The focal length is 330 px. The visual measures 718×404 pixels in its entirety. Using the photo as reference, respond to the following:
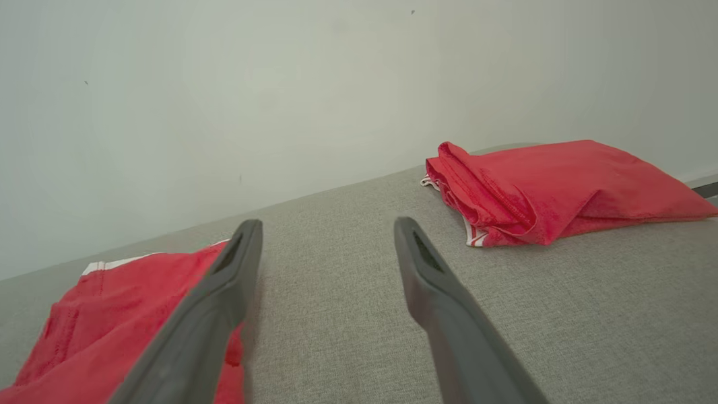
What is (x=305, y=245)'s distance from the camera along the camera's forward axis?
13.46 inches

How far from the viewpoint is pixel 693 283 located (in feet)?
0.737

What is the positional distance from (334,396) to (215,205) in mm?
522

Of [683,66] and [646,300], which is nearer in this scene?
[646,300]

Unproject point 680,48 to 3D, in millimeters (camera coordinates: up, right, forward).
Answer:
(275, 576, 597)

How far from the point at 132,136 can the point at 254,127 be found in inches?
8.73

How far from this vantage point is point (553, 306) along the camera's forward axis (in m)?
0.228

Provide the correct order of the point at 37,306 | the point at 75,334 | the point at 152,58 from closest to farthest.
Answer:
1. the point at 75,334
2. the point at 37,306
3. the point at 152,58

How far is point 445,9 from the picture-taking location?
0.534m

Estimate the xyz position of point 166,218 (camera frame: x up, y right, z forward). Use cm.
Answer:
(-3.3, -38.4, 63.8)

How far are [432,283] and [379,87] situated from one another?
0.536m

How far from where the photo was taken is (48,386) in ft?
0.566

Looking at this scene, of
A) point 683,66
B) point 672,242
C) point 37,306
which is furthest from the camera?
point 683,66

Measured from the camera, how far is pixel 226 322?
0.078 m

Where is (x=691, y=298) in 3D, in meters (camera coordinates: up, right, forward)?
(-0.061, 0.209, 0.215)

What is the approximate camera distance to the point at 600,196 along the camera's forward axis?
0.875 ft

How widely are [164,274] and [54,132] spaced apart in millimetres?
528

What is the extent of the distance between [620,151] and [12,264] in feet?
3.522

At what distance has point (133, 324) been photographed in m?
0.203

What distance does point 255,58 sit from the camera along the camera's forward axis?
535 millimetres

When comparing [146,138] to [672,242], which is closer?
[672,242]

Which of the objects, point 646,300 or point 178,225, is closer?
point 646,300

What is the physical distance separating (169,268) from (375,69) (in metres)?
0.452
